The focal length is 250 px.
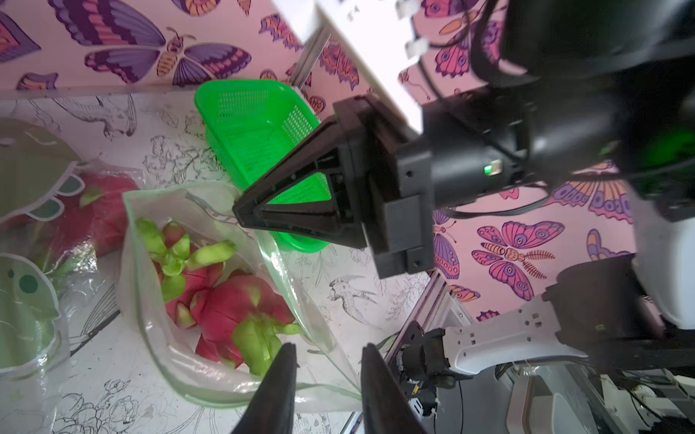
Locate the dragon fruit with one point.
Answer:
(236, 302)

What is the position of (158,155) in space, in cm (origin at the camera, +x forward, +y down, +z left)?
(45.1, -10.8, 35.4)

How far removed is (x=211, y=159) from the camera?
513 mm

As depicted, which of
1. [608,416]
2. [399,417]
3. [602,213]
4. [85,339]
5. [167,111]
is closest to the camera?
[399,417]

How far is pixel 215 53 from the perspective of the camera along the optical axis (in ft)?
1.871

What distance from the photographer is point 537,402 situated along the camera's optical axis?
695 mm

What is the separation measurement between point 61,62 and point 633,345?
84.3 cm

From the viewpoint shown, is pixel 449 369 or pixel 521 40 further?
pixel 449 369

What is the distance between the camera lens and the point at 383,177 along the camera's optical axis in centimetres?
12.0

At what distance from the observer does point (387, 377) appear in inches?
2.98

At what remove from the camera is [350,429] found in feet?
1.476

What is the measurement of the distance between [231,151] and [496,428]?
2.803 ft

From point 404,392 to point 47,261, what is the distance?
0.605 meters

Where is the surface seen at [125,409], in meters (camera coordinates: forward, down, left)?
(0.295, 0.220, 0.271)

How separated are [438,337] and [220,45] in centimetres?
74.3

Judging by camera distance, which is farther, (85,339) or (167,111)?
(167,111)

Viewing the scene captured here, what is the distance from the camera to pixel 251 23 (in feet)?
1.874

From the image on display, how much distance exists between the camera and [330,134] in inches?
5.03
